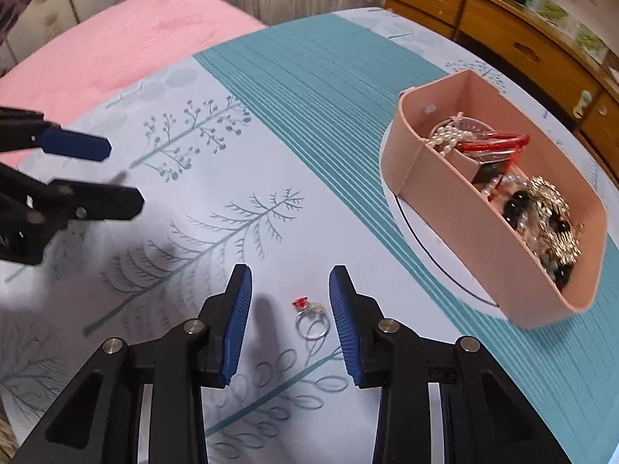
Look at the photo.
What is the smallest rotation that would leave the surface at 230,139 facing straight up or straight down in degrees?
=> about 0 deg
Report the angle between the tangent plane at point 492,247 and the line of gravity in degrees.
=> about 0 deg
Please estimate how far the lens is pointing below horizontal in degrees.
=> about 63 deg
